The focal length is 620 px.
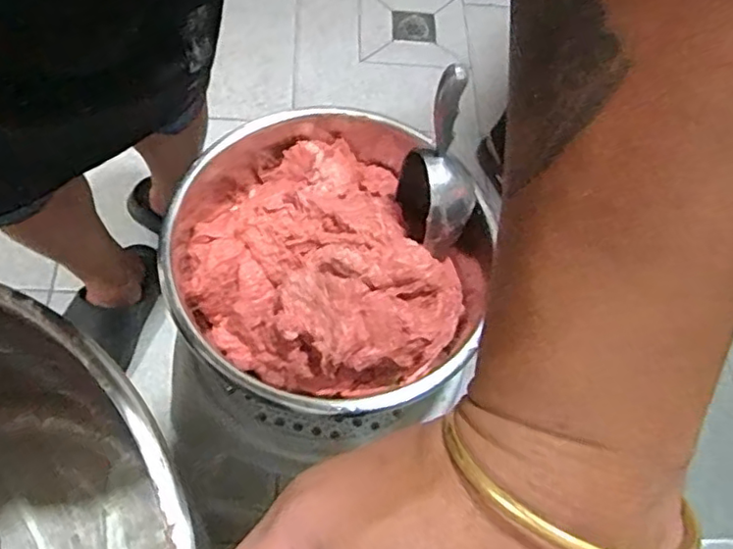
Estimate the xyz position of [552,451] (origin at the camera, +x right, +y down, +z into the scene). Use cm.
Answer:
(4.6, 4.4, 15.5)

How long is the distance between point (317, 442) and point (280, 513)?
36.5cm

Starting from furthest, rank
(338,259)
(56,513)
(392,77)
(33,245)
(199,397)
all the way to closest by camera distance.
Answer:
(392,77)
(33,245)
(56,513)
(199,397)
(338,259)

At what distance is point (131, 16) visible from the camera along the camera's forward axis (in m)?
0.49

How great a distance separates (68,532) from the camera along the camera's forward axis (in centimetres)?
60.0

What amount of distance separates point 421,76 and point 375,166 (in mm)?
902

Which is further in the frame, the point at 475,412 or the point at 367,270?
the point at 367,270

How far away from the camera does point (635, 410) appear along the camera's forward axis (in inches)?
5.95

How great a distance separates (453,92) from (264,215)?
6.94 inches

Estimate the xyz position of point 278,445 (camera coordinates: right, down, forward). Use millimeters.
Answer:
(-76, 147, 531)

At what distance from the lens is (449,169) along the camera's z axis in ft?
1.62

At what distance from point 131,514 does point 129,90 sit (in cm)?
41.1

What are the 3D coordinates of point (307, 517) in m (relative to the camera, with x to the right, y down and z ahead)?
(-0.016, 0.065, 0.166)

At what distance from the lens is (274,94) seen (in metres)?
1.30

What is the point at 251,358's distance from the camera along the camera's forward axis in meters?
0.52

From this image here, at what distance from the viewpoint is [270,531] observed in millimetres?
170

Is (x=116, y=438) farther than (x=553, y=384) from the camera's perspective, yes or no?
Yes

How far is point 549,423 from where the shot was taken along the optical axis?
15.4 cm

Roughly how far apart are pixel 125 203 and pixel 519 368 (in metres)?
1.05

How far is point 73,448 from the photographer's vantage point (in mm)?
627

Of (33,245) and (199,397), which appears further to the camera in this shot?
(33,245)

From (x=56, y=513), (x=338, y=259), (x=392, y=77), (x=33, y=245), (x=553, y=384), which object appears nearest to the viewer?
(x=553, y=384)

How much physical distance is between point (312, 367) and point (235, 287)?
9.5cm
